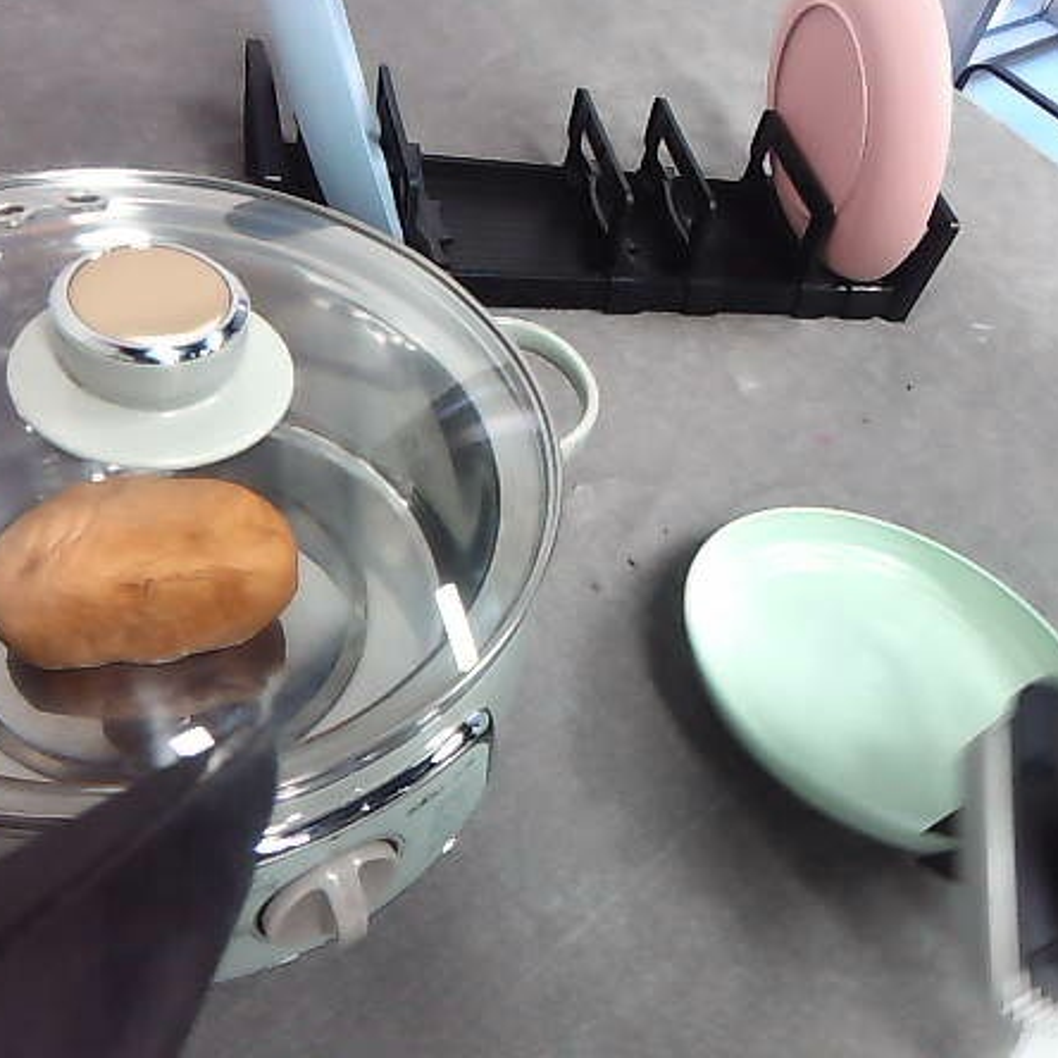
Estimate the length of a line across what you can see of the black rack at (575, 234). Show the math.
Real span ≈ 12.2 cm
Edges: (649, 308), (672, 111)
Apparent span = √((672 − 649)² + (308 − 111)²) = 198 px
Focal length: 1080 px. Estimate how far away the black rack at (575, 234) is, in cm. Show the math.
Distance from the camera = focal length × real span ÷ apparent span = 1080 × 12.2 ÷ 198 = 66.5 cm
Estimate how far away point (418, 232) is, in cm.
57.7
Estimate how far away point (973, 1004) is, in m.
0.430
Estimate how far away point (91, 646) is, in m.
0.347
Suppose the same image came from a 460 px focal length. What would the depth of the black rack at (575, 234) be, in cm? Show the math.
Distance from the camera = focal length × real span ÷ apparent span = 460 × 12.2 ÷ 198 = 28.3 cm
